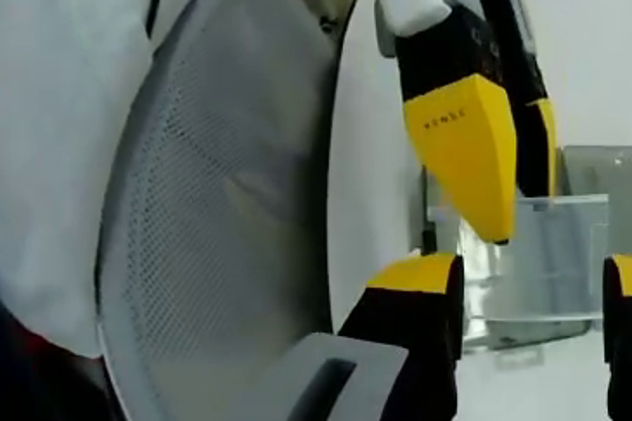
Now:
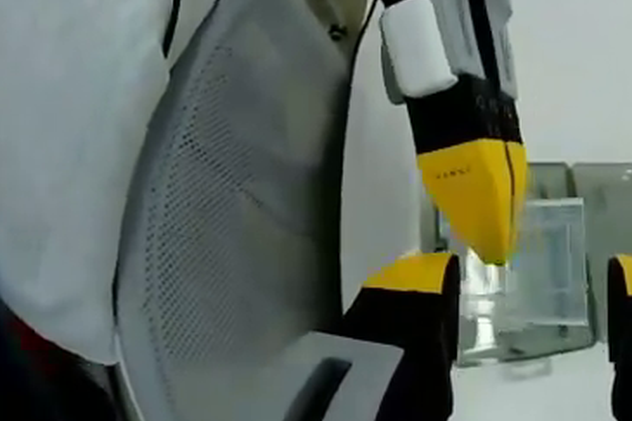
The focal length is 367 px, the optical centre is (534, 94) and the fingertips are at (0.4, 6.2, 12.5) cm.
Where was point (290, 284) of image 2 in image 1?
[278, 272]
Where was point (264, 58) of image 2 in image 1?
[251, 41]
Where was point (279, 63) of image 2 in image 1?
[267, 47]
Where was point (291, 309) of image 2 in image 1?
[280, 297]
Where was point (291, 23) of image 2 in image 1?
[280, 7]
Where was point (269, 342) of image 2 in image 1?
[259, 333]
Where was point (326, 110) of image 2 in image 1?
[314, 94]
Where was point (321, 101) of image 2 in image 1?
[309, 86]
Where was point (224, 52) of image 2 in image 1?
[210, 34]
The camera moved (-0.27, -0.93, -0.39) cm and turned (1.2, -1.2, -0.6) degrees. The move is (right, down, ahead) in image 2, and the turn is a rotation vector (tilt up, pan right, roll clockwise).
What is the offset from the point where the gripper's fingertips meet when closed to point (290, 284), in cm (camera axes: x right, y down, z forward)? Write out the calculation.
Match in image 1: (278, 272)
Lens distortion: too large to triangulate
Depth ≈ 20.7 cm
Right of the camera ≈ -18.8 cm
Down from the camera ≈ 14.7 cm
Offset = (right, down, depth) − fingertips = (-18.8, 14.7, 20.7) − (0.4, 6.2, 12.5) = (-19.2, 8.5, 8.2) cm
Between the fingers? no
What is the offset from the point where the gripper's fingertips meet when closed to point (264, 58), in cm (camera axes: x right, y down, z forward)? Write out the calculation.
Match in image 1: (251, 41)
Lens distortion: too large to triangulate
Depth ≈ 21.7 cm
Right of the camera ≈ -20.1 cm
Down from the camera ≈ -2.7 cm
Offset = (right, down, depth) − fingertips = (-20.1, -2.7, 21.7) − (0.4, 6.2, 12.5) = (-20.5, -8.9, 9.2) cm
Between the fingers? no
